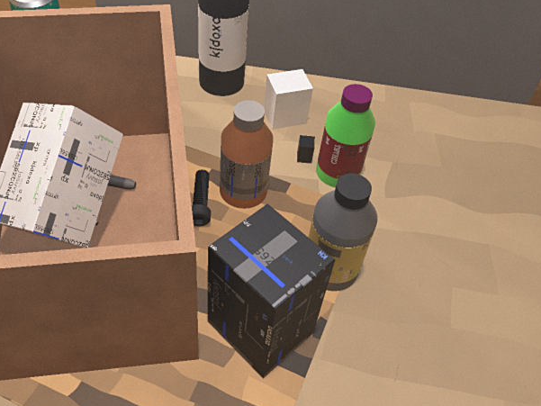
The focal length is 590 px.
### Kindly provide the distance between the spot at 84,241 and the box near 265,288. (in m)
0.211 metres

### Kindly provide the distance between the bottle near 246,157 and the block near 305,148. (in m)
0.118 metres

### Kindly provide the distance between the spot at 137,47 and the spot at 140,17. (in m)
0.036 metres

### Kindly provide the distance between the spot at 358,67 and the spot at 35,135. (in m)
0.741 metres

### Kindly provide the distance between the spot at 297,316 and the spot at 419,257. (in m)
0.197 metres

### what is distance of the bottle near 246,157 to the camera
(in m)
0.578 metres

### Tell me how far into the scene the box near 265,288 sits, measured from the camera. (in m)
0.436 metres

